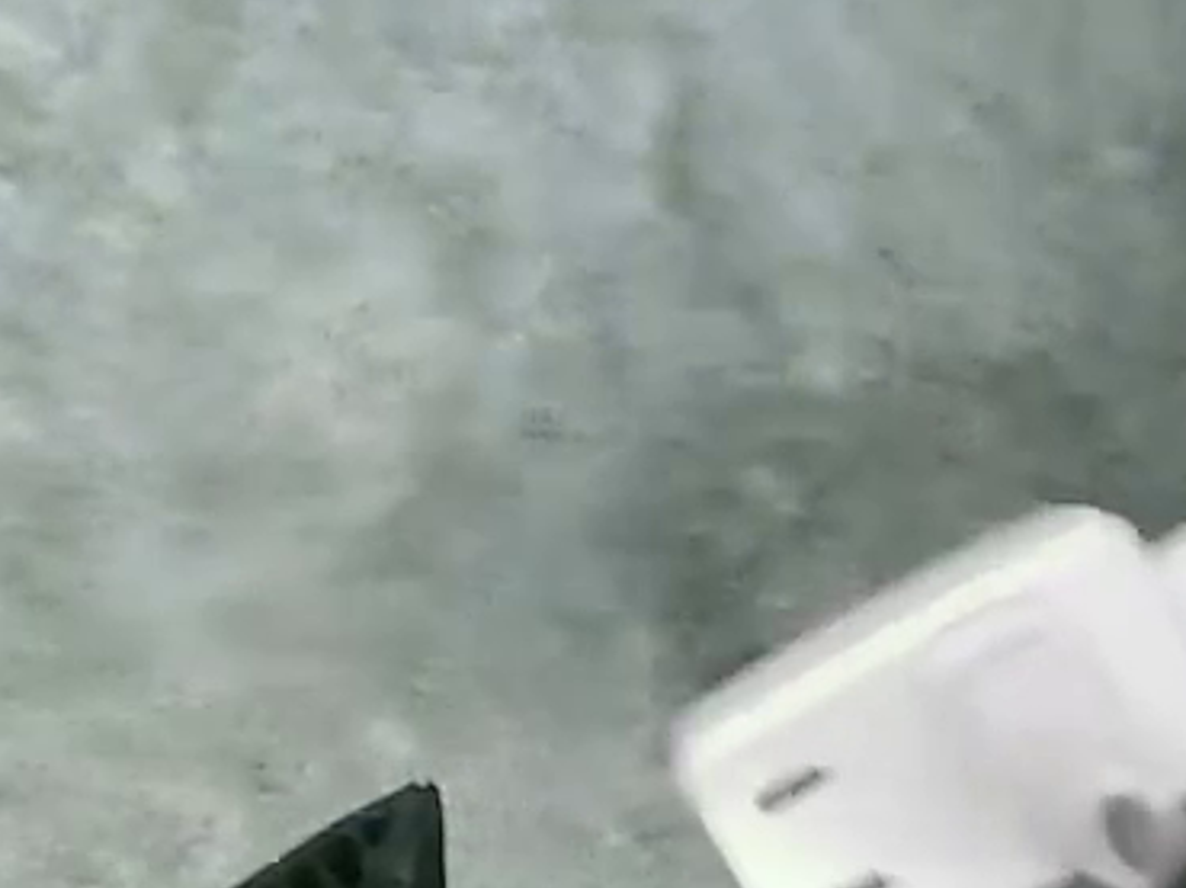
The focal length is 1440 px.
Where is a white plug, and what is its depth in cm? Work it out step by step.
Pixel: (902, 780)
Opposite edges: (907, 582), (1066, 878)
Apparent span = √((1066 − 907)² + (878 − 582)²) = 336 px
Real span ≈ 3.2 cm
Depth = focal length × real span / apparent span = 1440 × 3.2 / 336 = 13.7 cm
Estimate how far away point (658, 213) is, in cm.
14.9
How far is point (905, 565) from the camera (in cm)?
15.5
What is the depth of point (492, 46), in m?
0.147
